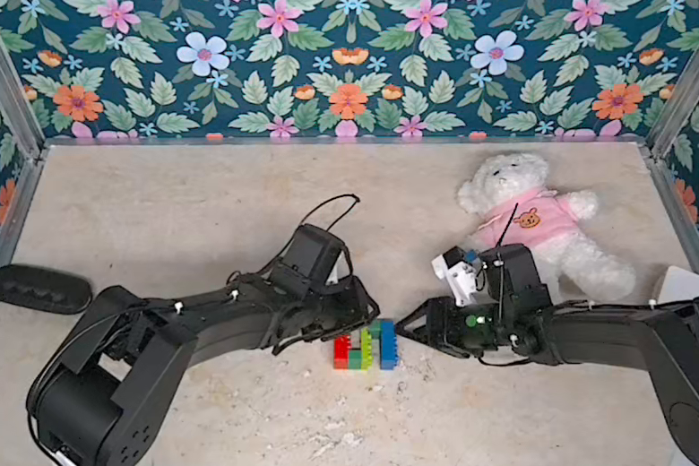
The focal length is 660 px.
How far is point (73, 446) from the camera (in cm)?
50.5
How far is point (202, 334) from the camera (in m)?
0.575
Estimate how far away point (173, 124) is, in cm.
123.0
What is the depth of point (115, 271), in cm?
105.0
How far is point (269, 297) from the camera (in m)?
0.708
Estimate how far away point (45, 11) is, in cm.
104.9
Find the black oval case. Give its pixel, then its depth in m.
(47, 289), 0.985 m
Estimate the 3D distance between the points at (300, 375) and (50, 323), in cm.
38.7
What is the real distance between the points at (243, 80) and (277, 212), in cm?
24.4
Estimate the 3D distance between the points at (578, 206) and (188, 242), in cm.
62.1
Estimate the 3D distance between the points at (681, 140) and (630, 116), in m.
0.098
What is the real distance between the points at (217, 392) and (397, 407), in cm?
25.3
